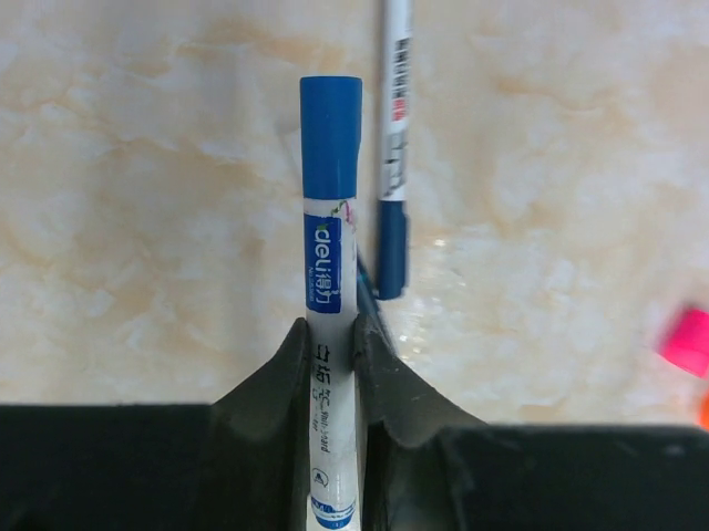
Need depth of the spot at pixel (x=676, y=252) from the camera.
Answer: 24.8 centimetres.
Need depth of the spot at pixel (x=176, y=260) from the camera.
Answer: 18.7 centimetres.
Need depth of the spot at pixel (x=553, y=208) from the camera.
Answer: 22.5 centimetres.
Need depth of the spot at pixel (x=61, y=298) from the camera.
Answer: 17.9 centimetres.
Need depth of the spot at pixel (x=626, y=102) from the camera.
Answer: 22.2 centimetres.
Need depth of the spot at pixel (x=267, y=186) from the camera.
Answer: 19.0 centimetres.
